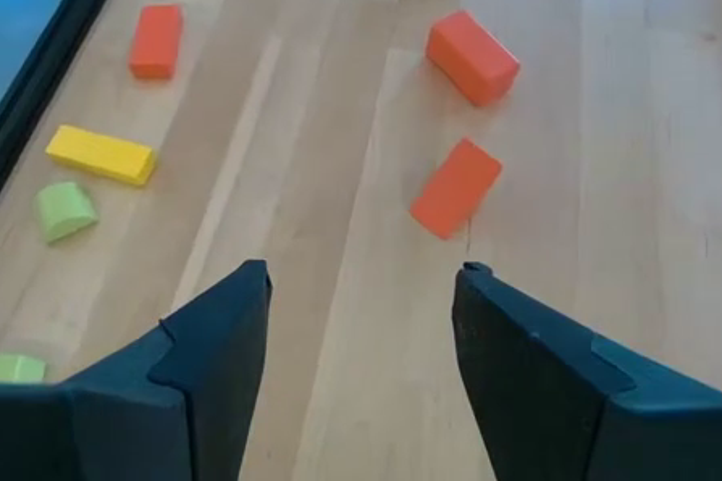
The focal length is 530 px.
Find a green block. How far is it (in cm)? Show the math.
Position in the image: (68, 215)
Opposite edges: (51, 186), (72, 231)
Size in the image = √((72 − 51)² + (231 − 186)²) = 50 px
Real size ≈ 3.3 cm
Depth = focal length × real size ÷ size in the image = 530 × 3.3 ÷ 50 = 35.0 cm
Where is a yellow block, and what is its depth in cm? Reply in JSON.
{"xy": [104, 155], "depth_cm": 35.3}
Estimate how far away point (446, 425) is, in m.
0.278
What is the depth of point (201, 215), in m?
0.343
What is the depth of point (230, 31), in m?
0.416
